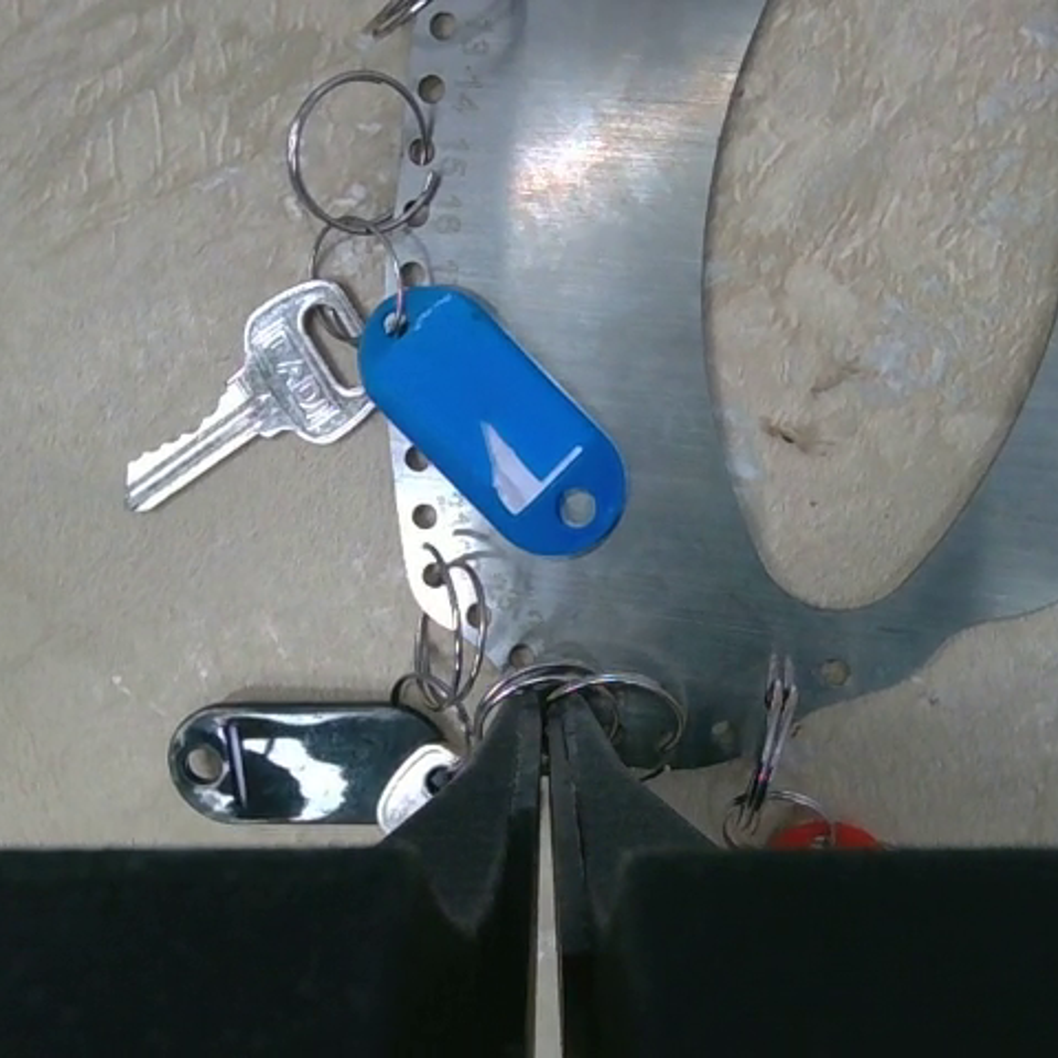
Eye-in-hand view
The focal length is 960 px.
**Do you know how wide the blue key is?**
Roughly 0.022 metres.

**What's the span of the blue key along its longest direction?**
0.050 metres.

**How distant is the perforated metal plate seen at (578, 122) from the blue key seen at (481, 408)?**
Roughly 0.046 metres.

**Can you tell how far the perforated metal plate is from the camera?**
0.145 metres from the camera.

